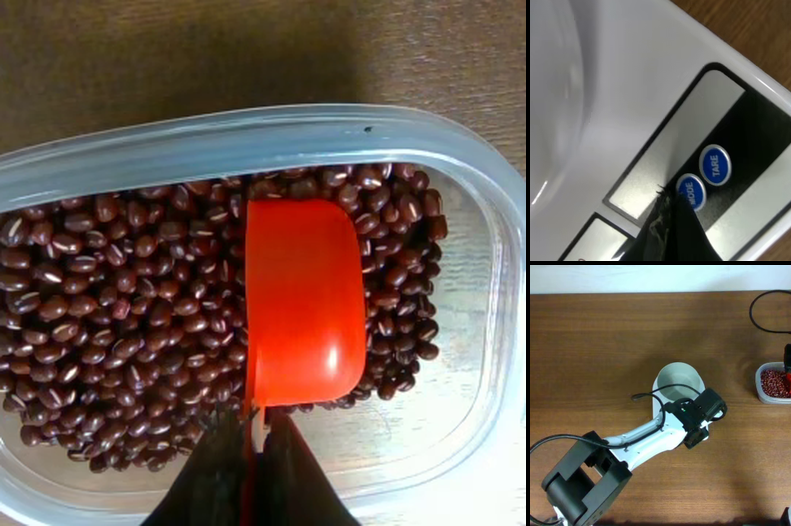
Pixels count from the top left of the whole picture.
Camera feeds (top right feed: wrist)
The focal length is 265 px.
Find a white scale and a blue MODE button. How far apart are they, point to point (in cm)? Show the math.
White scale: at (758, 98), depth ≈ 8.6 cm
Blue MODE button: at (690, 190), depth ≈ 9.7 cm
Difference in the image plane ≈ 4.0 cm
Depth difference = 9.7 - 8.6 = 1.1 cm
Straight-line distance = √(difference in the image plane² + depth difference²) = √(4.0² + 1.1²) = 4.1 cm
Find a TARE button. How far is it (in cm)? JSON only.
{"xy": [714, 164], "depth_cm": 9.3}
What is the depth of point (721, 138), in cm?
9.1
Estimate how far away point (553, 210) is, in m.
0.106
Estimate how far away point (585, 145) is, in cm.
9.7
